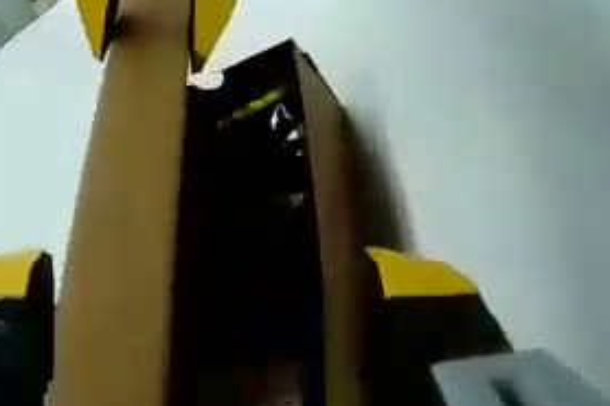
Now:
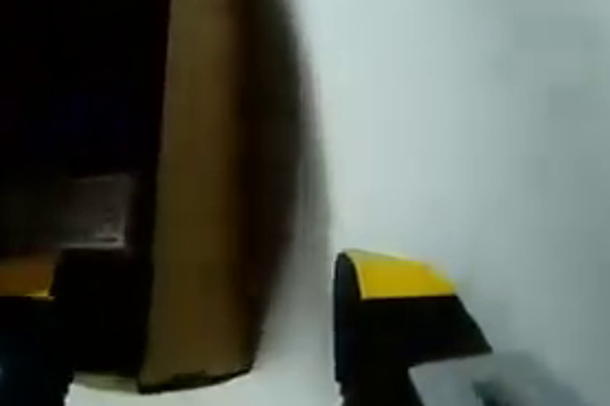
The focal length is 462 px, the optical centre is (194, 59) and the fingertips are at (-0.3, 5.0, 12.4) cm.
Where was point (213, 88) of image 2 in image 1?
[347, 283]
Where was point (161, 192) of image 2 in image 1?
[326, 368]
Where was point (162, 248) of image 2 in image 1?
[329, 402]
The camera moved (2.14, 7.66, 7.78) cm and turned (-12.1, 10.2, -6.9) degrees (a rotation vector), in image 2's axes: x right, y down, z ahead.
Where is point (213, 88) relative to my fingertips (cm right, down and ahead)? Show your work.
In image 1: (347, 283)
Lens distortion: too large to triangulate
Depth by eye ~ 19.1 cm
Right of the camera = (x - centre x) * depth / focal length = (213 - 194) * 19.1 / 462 = 0.8 cm
Down from the camera = (y - centre y) * depth / focal length = (88 - 59) * 19.1 / 462 = 1.2 cm
Offset = (right, down, depth) - fingertips = (0.8, 1.2, 19.1) - (-0.3, 5.0, 12.4) = (1.1, -3.8, 6.7) cm
Between the fingers? no
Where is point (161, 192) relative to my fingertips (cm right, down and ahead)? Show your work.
In image 1: (326, 368)
Lens distortion: too large to triangulate
Depth by eye ~ 13.2 cm
Right of the camera = (x - centre x) * depth / focal length = (161 - 194) * 13.2 / 462 = -0.9 cm
Down from the camera = (y - centre y) * depth / focal length = (192 - 59) * 13.2 / 462 = 3.8 cm
Offset = (right, down, depth) - fingertips = (-0.9, 3.8, 13.2) - (-0.3, 5.0, 12.4) = (-0.6, -1.2, 0.8) cm
Between the fingers? maybe
